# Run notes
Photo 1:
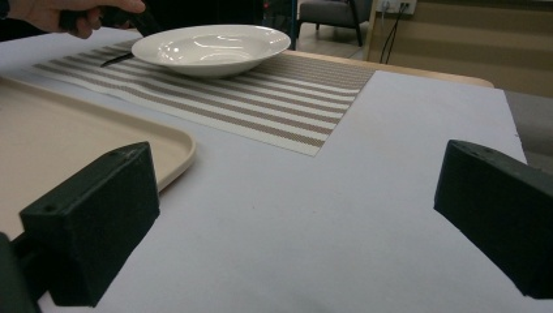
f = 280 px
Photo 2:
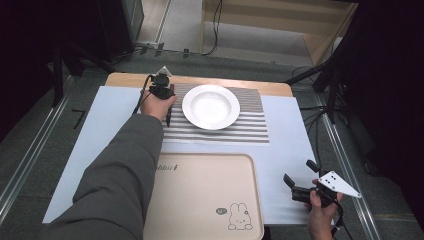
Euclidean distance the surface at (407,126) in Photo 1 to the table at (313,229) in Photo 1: 16.1 centimeters
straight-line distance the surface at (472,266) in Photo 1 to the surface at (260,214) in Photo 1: 12.1 centimeters
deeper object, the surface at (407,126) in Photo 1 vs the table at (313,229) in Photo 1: The surface at (407,126) in Photo 1
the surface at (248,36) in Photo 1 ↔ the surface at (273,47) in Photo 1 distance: 7.3 centimeters
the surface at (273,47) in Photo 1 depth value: 39.9 centimeters
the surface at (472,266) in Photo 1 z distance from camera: 14.9 centimeters
